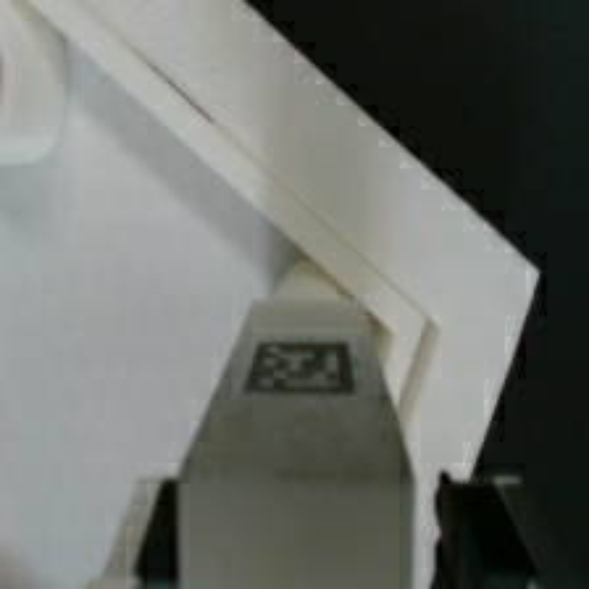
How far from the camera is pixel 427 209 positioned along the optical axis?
0.378 ft

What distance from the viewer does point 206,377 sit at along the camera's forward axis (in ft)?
0.504

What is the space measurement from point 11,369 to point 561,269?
20.1 centimetres

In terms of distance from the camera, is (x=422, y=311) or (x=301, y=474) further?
(x=422, y=311)

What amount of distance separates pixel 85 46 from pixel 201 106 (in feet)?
0.117

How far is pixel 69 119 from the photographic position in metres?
0.147

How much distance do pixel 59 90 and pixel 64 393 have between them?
0.209 feet

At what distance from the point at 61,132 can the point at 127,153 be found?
0.076 feet

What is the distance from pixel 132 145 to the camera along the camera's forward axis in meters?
0.146

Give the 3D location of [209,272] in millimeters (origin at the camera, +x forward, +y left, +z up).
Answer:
(149, 32, 4)

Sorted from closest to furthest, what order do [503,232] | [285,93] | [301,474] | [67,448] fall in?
[301,474]
[285,93]
[503,232]
[67,448]

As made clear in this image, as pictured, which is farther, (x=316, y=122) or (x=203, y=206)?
(x=203, y=206)

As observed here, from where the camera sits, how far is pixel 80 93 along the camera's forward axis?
146 mm

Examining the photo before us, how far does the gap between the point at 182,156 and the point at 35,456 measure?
0.091 m

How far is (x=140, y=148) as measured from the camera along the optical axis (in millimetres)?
146

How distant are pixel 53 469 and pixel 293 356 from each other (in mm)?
127

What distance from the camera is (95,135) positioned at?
0.482 feet

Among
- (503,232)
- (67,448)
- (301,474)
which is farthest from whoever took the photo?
(67,448)

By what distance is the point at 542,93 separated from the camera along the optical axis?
13.5 cm

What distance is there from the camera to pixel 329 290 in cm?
12.5

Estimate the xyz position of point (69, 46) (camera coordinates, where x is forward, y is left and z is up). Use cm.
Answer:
(14.3, 7.9, 4.7)

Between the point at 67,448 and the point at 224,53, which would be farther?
the point at 67,448

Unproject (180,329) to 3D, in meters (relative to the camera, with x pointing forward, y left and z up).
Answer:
(0.152, 0.044, -0.008)
